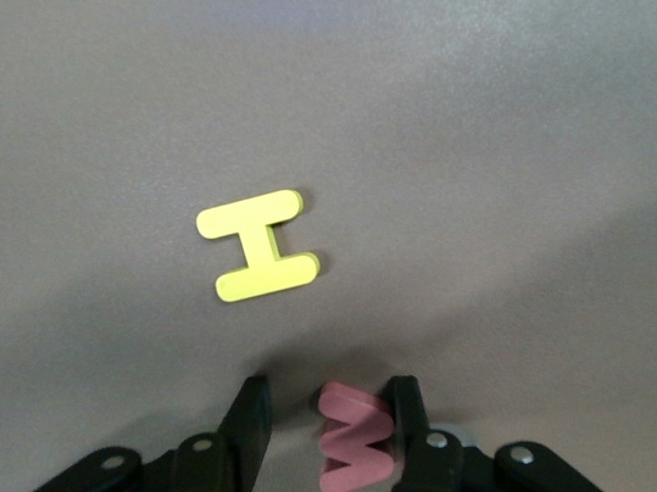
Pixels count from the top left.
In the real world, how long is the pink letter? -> around 3.3 cm
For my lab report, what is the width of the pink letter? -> around 2.3 cm
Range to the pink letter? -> around 15.0 cm
